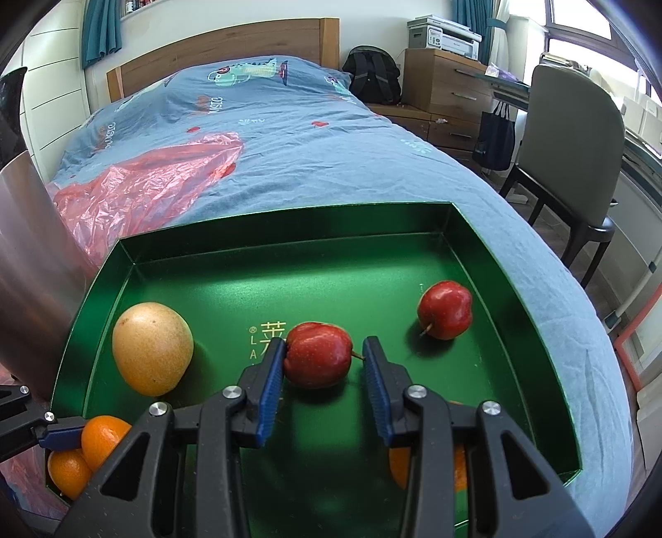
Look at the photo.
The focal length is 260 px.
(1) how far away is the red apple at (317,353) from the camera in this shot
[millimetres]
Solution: 105mm
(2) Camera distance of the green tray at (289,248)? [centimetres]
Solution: 19.6cm
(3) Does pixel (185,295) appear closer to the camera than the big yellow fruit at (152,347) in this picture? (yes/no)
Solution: No
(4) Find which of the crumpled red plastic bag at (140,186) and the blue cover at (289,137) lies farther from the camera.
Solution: The blue cover
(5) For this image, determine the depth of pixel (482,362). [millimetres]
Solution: 126mm
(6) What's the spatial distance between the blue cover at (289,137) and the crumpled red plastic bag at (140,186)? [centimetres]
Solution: 27.4cm
